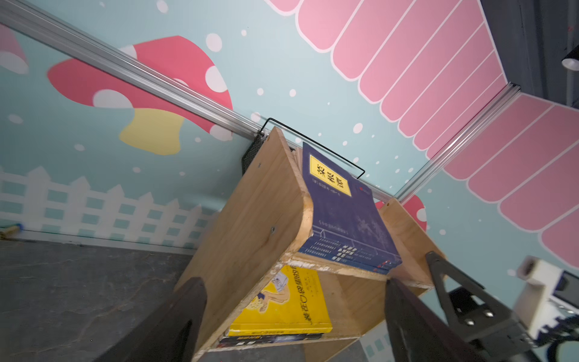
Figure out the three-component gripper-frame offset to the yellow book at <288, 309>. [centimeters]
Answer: Head 0.6 cm left, 27.0 cm down and 15.7 cm forward.
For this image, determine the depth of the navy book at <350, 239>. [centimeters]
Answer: 25.2 cm.
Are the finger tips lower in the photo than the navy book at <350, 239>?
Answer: Yes.
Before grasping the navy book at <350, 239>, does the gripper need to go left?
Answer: no
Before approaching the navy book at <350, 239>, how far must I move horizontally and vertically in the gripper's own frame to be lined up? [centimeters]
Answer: To line the gripper up with the navy book at <350, 239> in its own frame, it should move 7.4 cm right and 9.3 cm down.
